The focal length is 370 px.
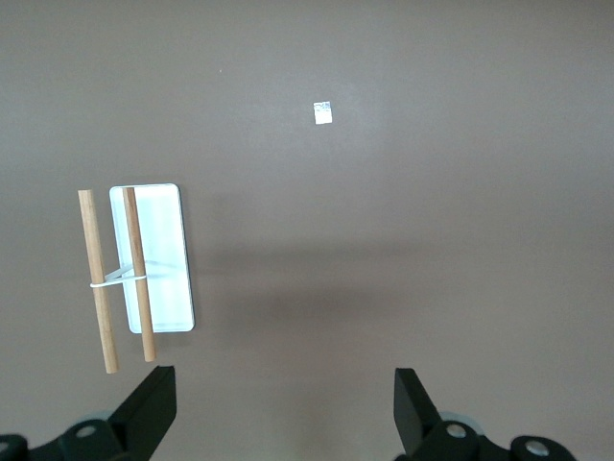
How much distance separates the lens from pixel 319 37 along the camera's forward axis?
530mm

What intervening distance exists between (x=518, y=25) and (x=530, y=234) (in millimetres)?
306

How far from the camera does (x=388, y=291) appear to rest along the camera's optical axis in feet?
1.953

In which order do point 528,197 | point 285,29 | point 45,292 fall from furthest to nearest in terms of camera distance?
1. point 45,292
2. point 528,197
3. point 285,29

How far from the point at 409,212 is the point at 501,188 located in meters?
0.144

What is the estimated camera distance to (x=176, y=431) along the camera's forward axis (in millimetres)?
646

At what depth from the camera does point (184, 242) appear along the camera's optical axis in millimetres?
581

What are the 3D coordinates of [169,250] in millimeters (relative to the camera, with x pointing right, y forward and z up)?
(-220, 581, -24)

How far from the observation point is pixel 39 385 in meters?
0.634

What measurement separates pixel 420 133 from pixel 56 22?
552mm

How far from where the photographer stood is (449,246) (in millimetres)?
581

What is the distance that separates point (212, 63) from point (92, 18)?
181mm

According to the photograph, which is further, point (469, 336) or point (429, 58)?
point (469, 336)

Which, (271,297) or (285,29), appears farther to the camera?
(271,297)

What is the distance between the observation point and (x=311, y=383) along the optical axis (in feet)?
2.053

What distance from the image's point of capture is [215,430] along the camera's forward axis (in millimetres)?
644

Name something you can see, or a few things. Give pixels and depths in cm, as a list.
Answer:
- white tray [163,260]: 58.4 cm

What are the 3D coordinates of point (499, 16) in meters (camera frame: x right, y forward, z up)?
(0.268, 0.522, 0.308)
